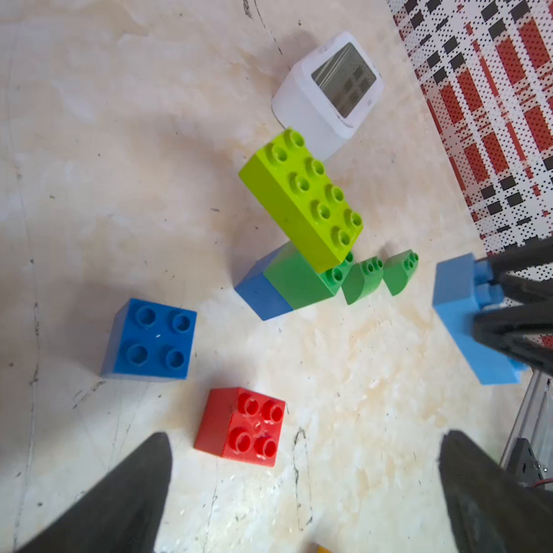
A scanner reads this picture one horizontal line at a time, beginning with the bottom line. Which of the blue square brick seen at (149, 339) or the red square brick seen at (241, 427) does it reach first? The red square brick.
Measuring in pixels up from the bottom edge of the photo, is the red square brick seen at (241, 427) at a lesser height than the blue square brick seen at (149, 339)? Yes.
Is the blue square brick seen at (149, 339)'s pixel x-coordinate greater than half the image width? No.
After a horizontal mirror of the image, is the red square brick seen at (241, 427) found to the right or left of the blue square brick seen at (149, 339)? Left.
